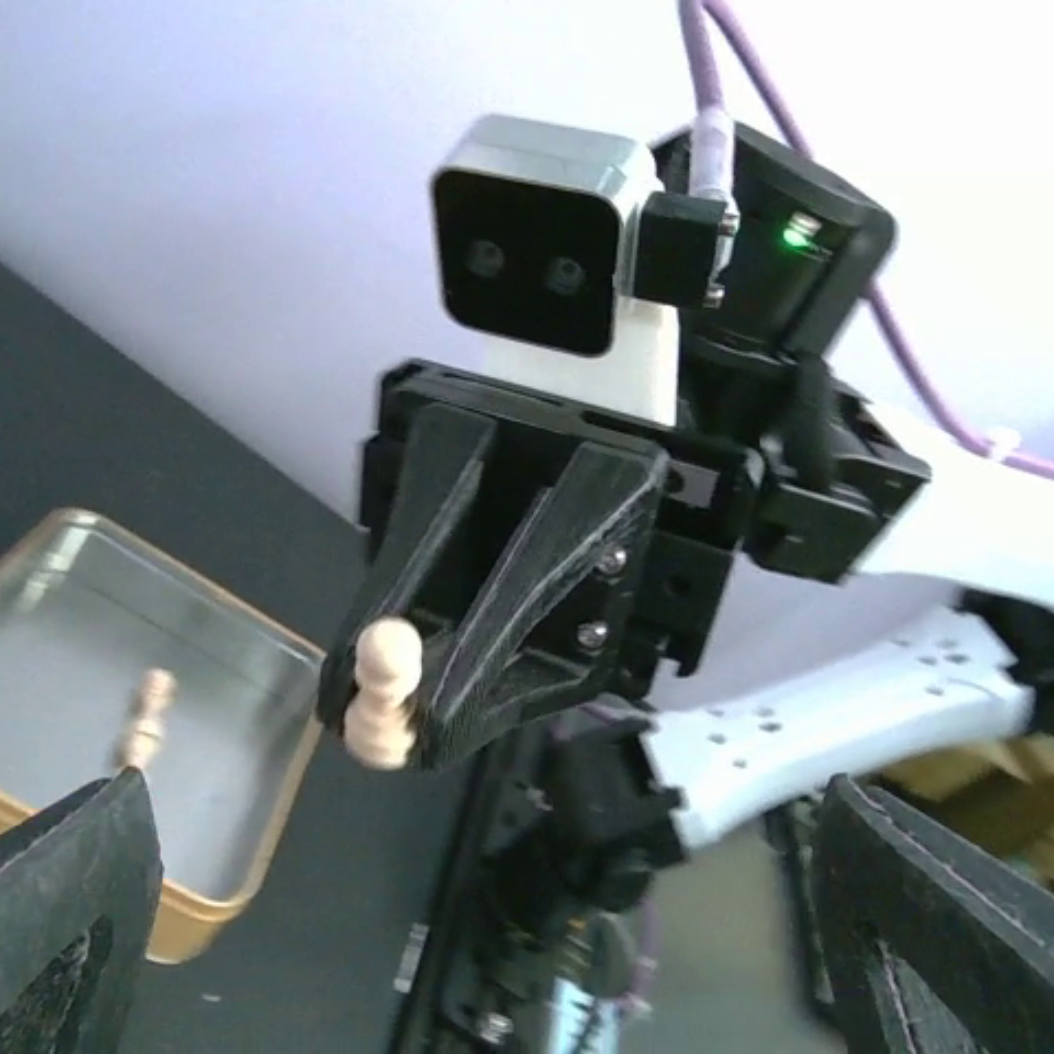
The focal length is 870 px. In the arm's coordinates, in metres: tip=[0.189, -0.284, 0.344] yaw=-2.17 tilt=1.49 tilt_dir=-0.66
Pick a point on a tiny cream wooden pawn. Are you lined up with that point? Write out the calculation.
Tiny cream wooden pawn: at (378, 734)
Where the gripper would land, going straight down: below the picture
Gap right in the picture ≈ 0.003 m
Gap up in the picture ≈ 0.049 m
Picture right, in the arm's axes = (cos(yaw), sin(yaw)) = (cos(-2.17), sin(-2.17)) = (-0.564, -0.826)
Picture up, in the arm's axes = (-sin(yaw), cos(yaw)) = (0.826, -0.564)
Move = gap right · picture right + gap up · picture up = 0.003 · (-0.564, -0.826) + 0.049 · (0.826, -0.564) = (0.039, -0.030) m
New position = tip + move = (0.189, -0.284) + (0.039, -0.030) = (0.228, -0.314) m
Length of the move = √(0.039² + (-0.030)²) = 0.049 m
Lined up (within 0.02 m)? 0.049 ≥ 0.02, so no
